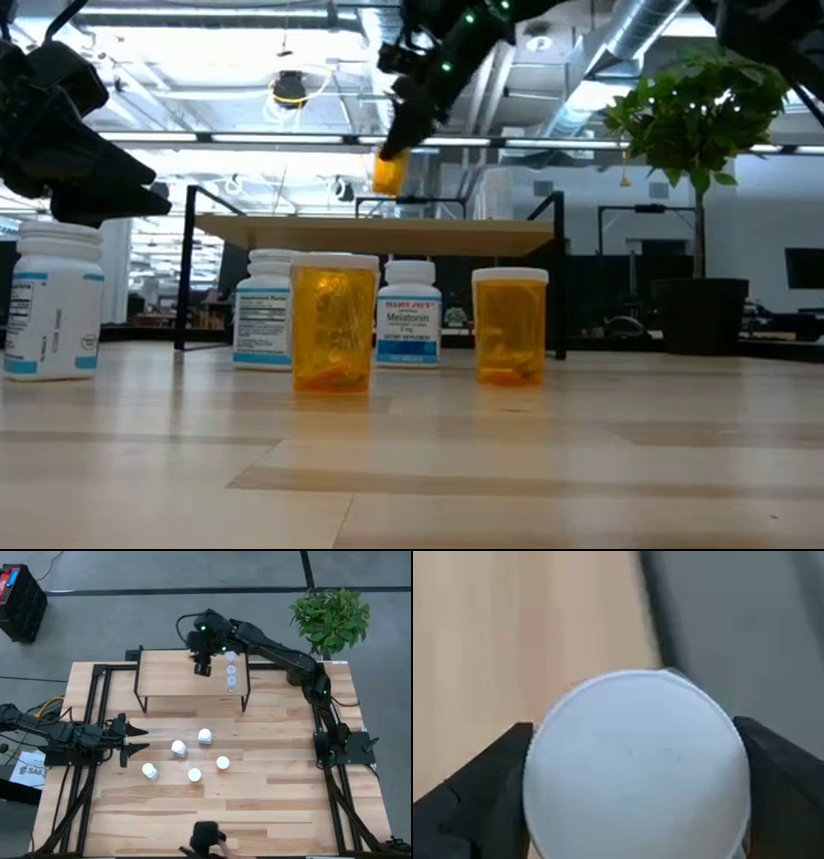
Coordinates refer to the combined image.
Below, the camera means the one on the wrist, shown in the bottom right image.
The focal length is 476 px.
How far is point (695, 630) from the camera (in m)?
1.417
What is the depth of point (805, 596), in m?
1.650
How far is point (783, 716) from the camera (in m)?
1.426
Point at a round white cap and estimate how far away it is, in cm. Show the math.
Location: (636, 788)
Edge pixels: (523, 790), (750, 790)
Span in the image = 750 - 523 = 227 px
Physical span ≈ 4.2 cm
Depth = focal length × physical span / span in the image = 476 × 4.2 / 227 = 8.8 cm
